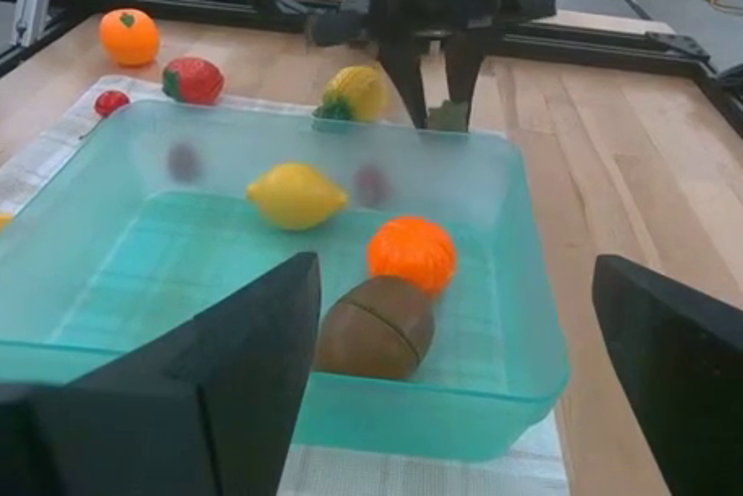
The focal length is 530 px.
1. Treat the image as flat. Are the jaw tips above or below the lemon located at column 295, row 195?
The jaw tips appear below the lemon located at column 295, row 195 in the image.
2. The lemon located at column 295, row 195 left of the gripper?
yes
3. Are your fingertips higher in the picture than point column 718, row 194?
No.
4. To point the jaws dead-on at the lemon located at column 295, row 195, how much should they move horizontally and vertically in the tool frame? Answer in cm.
Shift 7.6 cm left and 5.7 cm down.
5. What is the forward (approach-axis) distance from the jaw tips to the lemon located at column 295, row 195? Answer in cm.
21.2 cm ahead.
